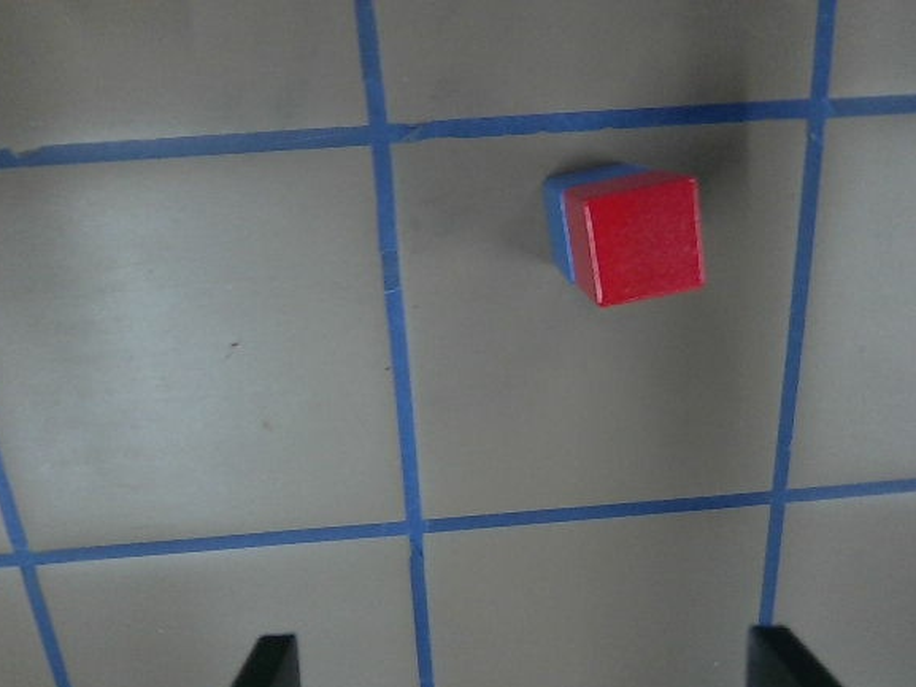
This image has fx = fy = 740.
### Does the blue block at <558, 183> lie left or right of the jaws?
right

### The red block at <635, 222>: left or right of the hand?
right

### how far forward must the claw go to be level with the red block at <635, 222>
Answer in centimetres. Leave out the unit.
17.5

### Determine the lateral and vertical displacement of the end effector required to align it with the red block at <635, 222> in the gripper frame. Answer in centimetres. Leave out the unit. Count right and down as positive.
[6.3, -10.8]

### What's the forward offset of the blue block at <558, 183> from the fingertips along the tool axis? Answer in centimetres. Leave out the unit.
23.6

